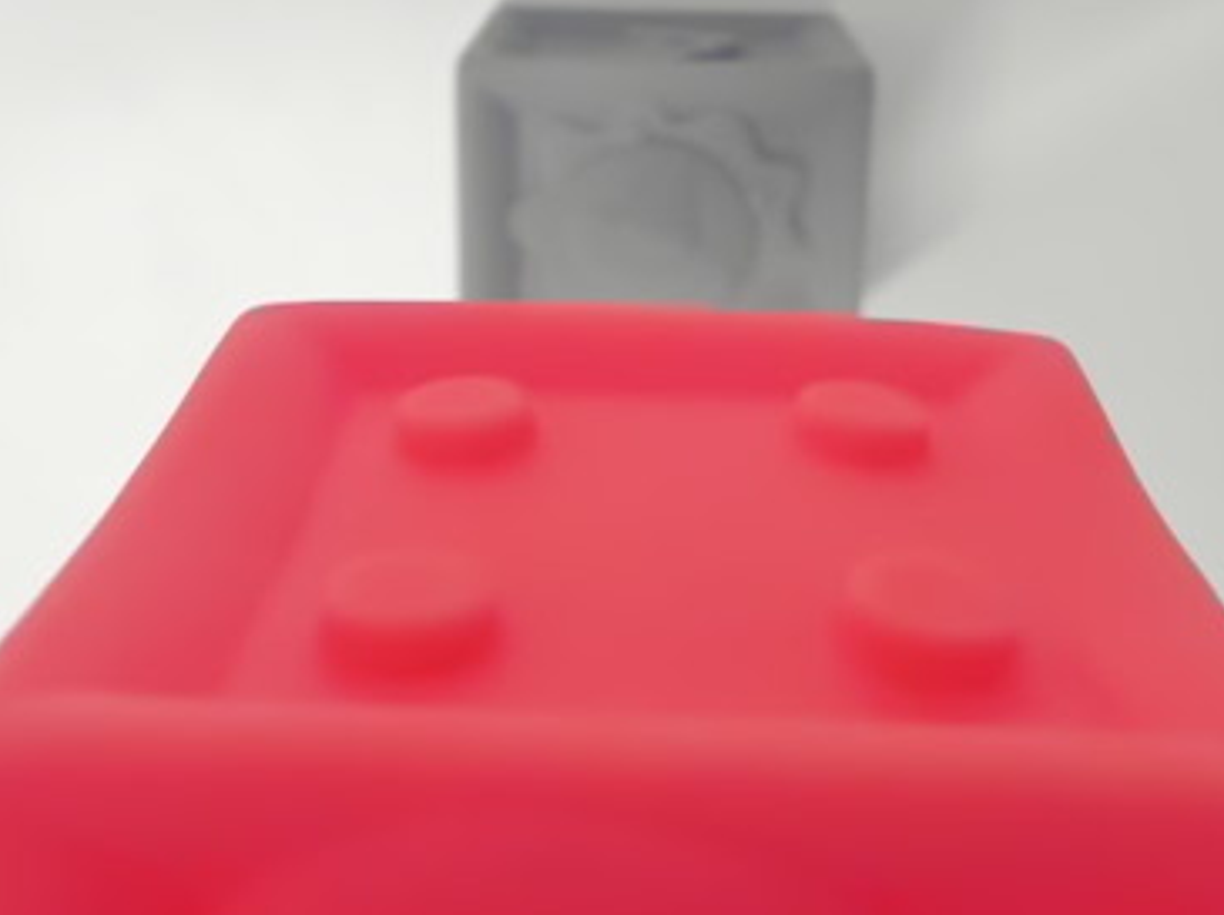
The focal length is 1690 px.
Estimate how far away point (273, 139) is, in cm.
27.5
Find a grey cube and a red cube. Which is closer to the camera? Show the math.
Grey cube: pixel (652, 155), depth ~ 22.4 cm
Red cube: pixel (548, 715), depth ~ 6.7 cm
Comparison: 6.7 < 22.4
Answer: red cube
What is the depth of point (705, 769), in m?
0.066
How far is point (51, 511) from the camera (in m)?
0.295
